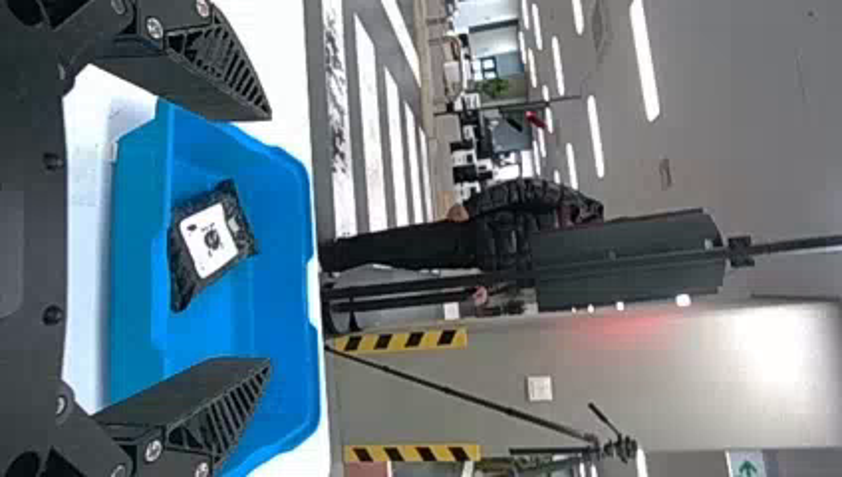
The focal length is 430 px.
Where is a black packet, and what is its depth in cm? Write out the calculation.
Location: (211, 237)
Endpoints: (181, 207), (219, 276)
Apparent span = sqrt((219 - 181)**2 + (276 - 207)**2) = 79 px
Real span ~ 7.4 cm
Distance = focal length * real span / apparent span = 430 * 7.4 / 79 = 40.3 cm
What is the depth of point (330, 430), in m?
2.43
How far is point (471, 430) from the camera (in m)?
2.42
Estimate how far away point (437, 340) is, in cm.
249.6
